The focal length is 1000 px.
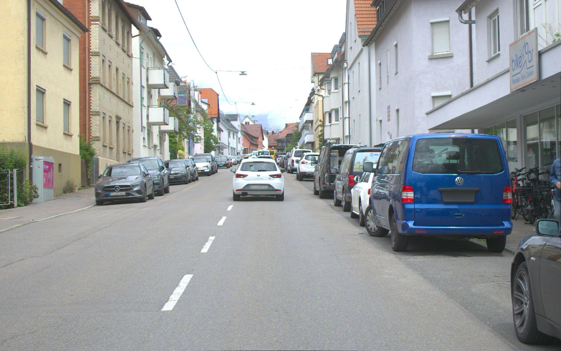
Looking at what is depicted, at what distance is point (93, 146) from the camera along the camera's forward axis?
4930 centimetres

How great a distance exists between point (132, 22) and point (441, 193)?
48.9 meters

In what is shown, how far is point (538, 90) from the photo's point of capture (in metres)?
19.6

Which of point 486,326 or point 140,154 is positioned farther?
point 140,154

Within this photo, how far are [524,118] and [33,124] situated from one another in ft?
60.4

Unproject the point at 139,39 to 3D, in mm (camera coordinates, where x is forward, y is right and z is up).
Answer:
(65374, -9071, 8612)

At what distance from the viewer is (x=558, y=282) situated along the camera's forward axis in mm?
7474

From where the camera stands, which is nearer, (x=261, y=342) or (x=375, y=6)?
(x=261, y=342)

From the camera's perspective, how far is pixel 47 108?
3847 centimetres

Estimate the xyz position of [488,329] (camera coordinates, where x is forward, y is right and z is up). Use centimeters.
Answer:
(899, 188, -140)

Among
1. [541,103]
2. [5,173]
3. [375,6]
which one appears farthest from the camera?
[375,6]

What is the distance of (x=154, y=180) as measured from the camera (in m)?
36.5

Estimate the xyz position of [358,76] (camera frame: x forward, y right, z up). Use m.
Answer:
(69.48, 5.53, 6.56)

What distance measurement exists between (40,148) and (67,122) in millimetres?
5513

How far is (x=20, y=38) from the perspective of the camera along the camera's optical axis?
3634 centimetres

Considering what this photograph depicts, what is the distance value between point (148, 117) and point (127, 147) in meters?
10.8

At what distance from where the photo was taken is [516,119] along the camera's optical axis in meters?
26.8

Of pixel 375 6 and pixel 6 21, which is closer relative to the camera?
pixel 6 21

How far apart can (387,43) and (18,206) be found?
2446 centimetres

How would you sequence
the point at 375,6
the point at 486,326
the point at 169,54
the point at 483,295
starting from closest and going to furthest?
the point at 486,326 → the point at 483,295 → the point at 375,6 → the point at 169,54

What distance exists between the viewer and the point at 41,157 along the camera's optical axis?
120ft

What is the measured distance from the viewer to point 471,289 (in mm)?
11879

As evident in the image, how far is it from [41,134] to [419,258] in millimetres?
24470
